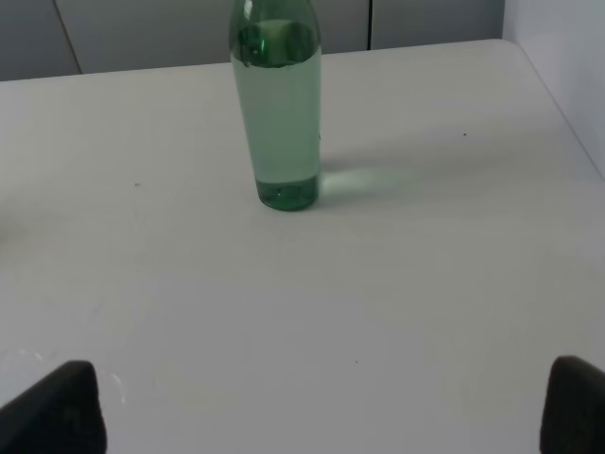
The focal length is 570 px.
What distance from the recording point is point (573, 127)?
59.5 cm

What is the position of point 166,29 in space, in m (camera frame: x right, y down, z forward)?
(-0.182, -0.263, 0.765)

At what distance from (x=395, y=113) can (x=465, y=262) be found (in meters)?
0.210

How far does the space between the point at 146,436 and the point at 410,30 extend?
638mm

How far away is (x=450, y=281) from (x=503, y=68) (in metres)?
0.327

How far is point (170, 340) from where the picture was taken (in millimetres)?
436

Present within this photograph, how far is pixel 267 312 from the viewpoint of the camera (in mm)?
450

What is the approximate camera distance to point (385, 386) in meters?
0.405

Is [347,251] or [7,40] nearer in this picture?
[347,251]

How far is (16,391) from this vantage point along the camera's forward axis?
41.3 cm

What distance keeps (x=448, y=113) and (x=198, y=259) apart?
31.2 centimetres

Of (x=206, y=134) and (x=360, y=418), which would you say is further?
(x=206, y=134)

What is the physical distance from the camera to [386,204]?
1.723 feet

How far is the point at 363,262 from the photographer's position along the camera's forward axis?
0.480 m

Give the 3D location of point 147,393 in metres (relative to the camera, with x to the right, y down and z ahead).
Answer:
(-0.110, 0.116, 0.407)

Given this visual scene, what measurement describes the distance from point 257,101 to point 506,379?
26.9 centimetres

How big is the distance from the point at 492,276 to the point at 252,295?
19.3cm

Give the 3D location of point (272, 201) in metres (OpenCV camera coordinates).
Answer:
(-0.029, -0.024, 0.519)

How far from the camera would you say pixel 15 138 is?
2.010ft

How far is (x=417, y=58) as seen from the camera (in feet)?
2.279

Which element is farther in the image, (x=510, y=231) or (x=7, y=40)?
(x=7, y=40)
